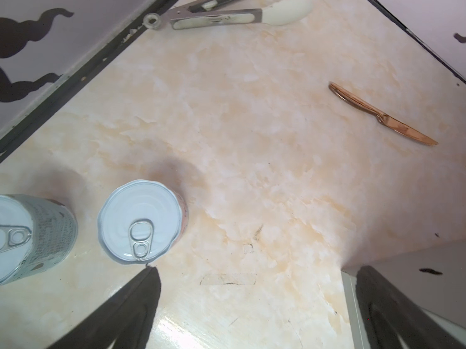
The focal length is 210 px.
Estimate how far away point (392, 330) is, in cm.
7.6
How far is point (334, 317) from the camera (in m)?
0.28
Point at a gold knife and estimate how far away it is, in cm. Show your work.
Pixel: (400, 128)
Endpoints: (328, 86), (430, 145)
Apparent size = √((430 − 328)² + (145 − 86)²) = 118 px
Actual size ≈ 20.3 cm
Depth = focal length × actual size / apparent size = 210 × 20.3 / 118 = 36.1 cm
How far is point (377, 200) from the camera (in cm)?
32.4
